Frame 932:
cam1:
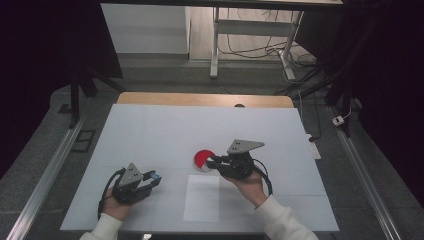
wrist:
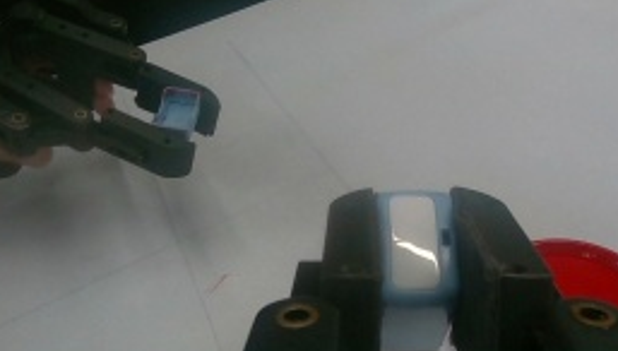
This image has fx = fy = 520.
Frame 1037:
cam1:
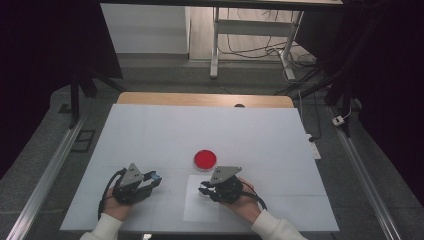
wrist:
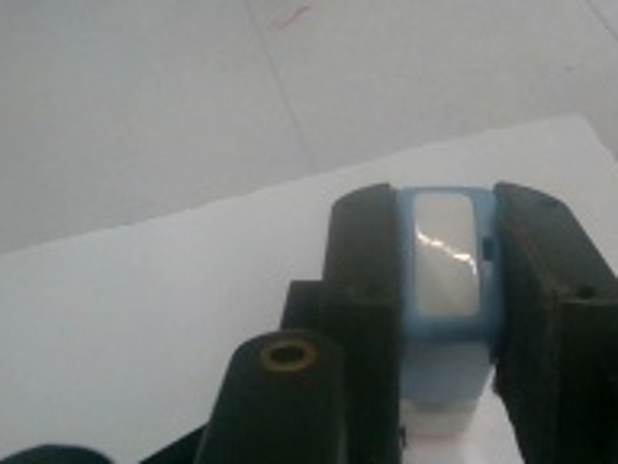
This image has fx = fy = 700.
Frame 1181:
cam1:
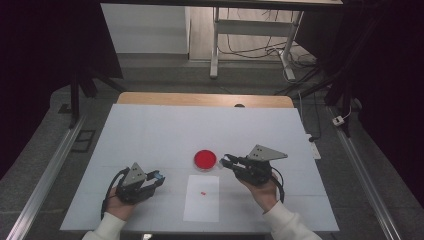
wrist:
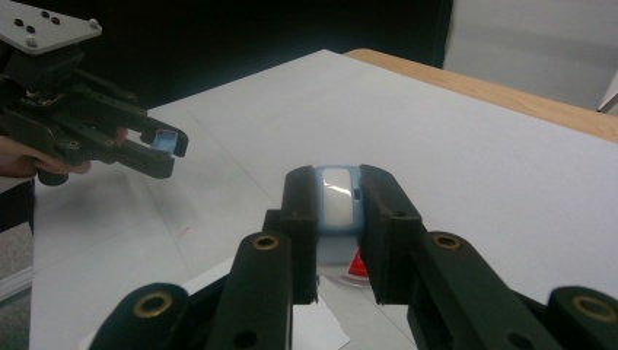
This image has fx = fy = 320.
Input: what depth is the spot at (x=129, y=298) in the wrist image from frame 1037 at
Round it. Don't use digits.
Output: Fifteen centimetres
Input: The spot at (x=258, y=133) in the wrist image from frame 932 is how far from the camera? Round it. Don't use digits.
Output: Thirty-four centimetres
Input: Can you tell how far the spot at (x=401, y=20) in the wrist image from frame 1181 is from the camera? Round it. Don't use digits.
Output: One hundred twenty-six centimetres
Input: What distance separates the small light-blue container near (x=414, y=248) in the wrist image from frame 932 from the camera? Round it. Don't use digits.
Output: Nine centimetres
